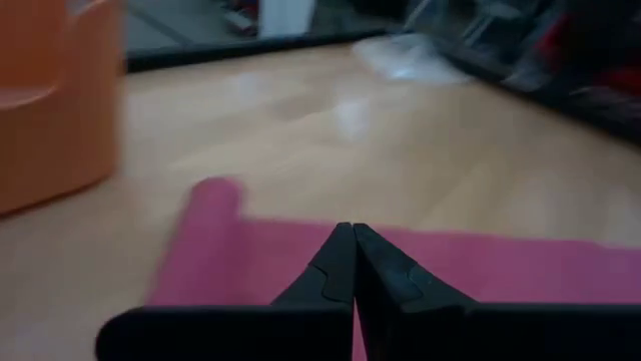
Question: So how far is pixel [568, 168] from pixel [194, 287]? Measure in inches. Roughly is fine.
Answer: 18

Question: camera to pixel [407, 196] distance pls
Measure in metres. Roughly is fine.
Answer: 0.29

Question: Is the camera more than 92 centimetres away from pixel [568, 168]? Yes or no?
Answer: No

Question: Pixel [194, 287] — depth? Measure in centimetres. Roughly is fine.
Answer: 18

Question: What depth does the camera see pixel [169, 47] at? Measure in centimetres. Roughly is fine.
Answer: 41

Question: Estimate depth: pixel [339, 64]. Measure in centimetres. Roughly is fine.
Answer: 53

